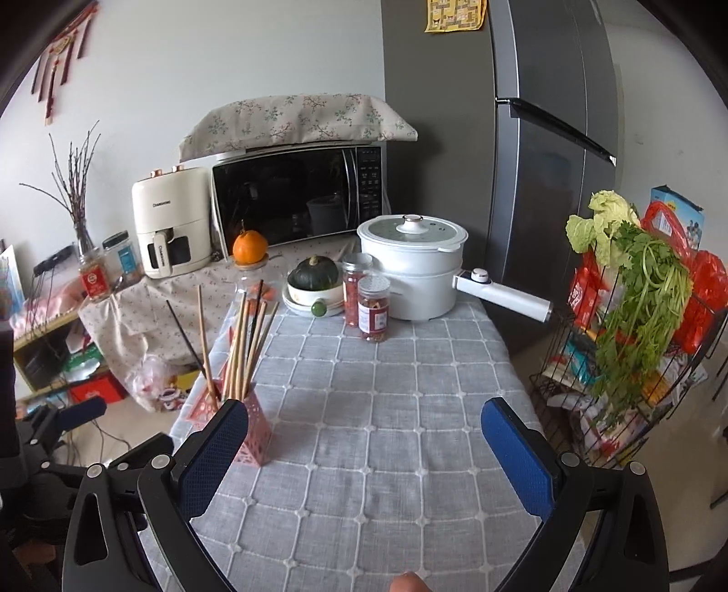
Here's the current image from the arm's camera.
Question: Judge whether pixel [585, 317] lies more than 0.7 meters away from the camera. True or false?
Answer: False.

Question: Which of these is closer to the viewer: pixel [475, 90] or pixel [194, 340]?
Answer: Pixel [475, 90] is closest.

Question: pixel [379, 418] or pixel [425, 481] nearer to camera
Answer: Pixel [425, 481] is closest.

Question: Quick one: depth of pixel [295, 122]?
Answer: 0.520 meters.

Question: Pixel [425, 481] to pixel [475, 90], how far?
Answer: About 0.825 meters, straight-line.

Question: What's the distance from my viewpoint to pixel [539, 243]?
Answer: It's 0.666 meters away.

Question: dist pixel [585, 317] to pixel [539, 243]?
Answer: Straight line: 0.372 meters.

